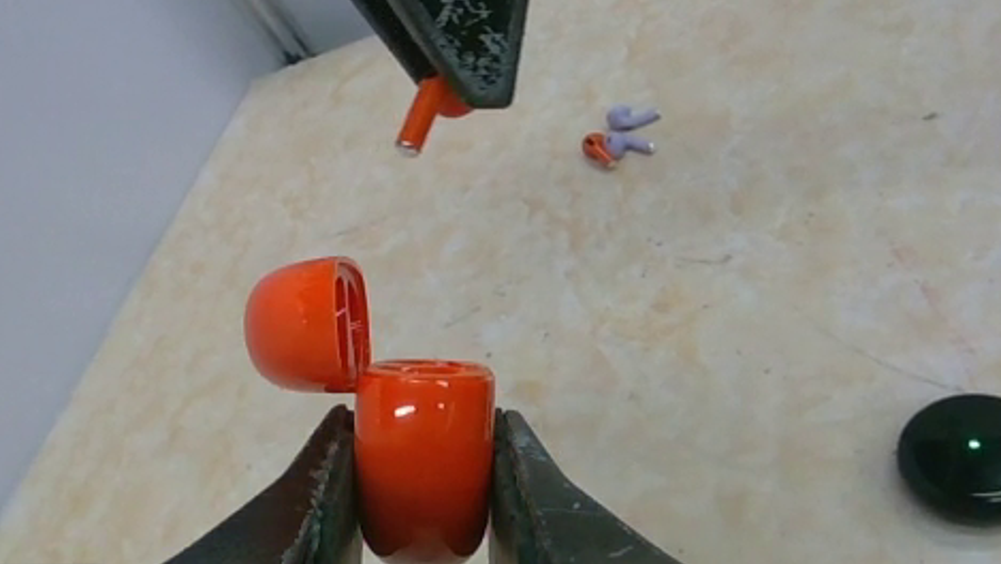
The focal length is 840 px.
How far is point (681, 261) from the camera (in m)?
0.431
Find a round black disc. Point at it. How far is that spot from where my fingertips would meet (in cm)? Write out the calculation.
Where the fingertips would meet: at (430, 433), depth ≈ 14.9 cm
Round black disc: at (980, 458), depth ≈ 28.0 cm
Ahead = object depth - fingertip depth = 28.0 - 14.9 = 13.1 cm
Right of the fingertips ≈ 18.8 cm
Down from the fingertips ≈ 2.6 cm
Total distance = √(ahead² + right² + down²) = √(13.1² + 18.8² + 2.6²) = 23.1 cm
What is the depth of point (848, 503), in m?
0.315
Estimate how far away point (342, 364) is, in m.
0.116
